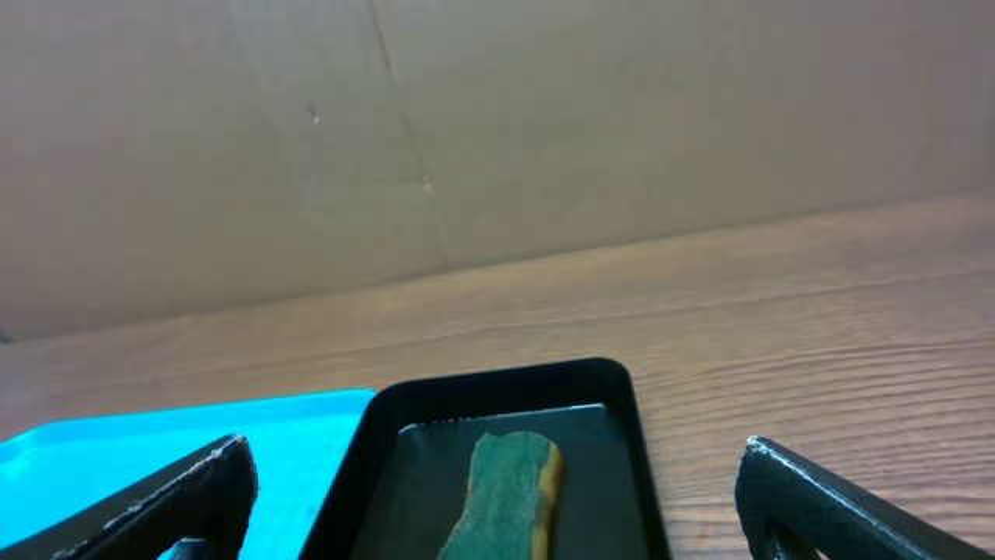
How far should you strafe to line up with the tray at pixel x=392, y=507?
Left 7 cm
How far is it, along the gripper's heading, from the fingertips to the tray at pixel x=392, y=507?
16 cm
Is it a move to the right to line the TCP up with the sponge at pixel x=516, y=461? (Y/N)
Y
how far ahead of the gripper tips is the sponge at pixel x=516, y=461 along its axis
15 cm
